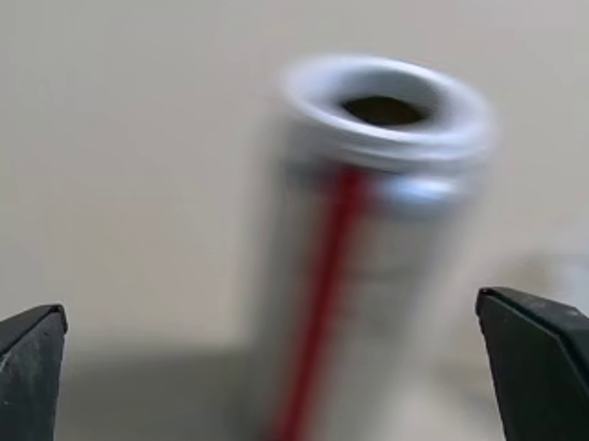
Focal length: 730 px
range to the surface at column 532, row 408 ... 106 mm
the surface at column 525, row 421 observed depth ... 108 mm
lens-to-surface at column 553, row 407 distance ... 100 mm
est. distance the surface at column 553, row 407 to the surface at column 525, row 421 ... 9 mm
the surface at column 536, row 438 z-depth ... 104 mm
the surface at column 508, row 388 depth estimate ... 114 mm
